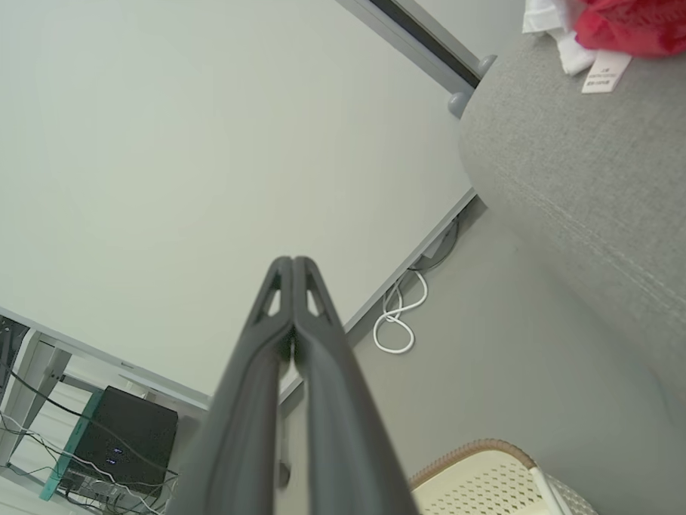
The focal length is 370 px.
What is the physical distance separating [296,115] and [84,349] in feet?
2.595

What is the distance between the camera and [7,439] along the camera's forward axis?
1228mm

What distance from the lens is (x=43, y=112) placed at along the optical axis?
60.0 centimetres

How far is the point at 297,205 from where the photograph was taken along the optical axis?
77.3 centimetres

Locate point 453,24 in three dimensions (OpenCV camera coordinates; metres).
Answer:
(0.189, -0.401, 0.647)

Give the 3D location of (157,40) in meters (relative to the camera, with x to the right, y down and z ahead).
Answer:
(-0.313, -0.369, 0.579)

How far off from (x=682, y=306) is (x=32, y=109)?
88.5 centimetres

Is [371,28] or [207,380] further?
[207,380]

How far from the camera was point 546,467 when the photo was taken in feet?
1.715

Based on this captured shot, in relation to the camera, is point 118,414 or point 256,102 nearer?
point 256,102

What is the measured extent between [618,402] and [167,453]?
222.9 centimetres

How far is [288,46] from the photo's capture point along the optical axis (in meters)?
0.620

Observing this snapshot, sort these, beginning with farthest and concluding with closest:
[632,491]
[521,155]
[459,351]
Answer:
[459,351]
[632,491]
[521,155]

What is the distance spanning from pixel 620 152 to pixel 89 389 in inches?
104.02

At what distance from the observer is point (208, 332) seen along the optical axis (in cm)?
91.4

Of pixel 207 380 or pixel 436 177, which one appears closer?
pixel 436 177

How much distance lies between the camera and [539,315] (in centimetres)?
64.2

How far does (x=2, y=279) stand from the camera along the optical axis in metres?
0.754

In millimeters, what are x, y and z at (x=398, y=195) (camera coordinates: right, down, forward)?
(113, -130, 797)

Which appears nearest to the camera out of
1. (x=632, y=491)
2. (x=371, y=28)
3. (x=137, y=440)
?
(x=632, y=491)

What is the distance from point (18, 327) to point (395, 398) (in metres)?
1.052

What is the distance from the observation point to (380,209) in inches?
31.79

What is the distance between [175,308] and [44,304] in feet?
1.035
